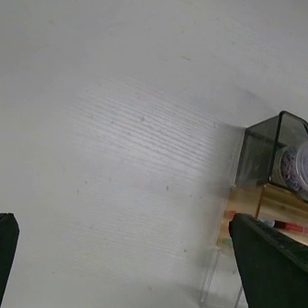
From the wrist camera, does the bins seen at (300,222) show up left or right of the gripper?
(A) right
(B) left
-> A
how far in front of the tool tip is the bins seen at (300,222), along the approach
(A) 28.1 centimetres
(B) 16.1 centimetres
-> B
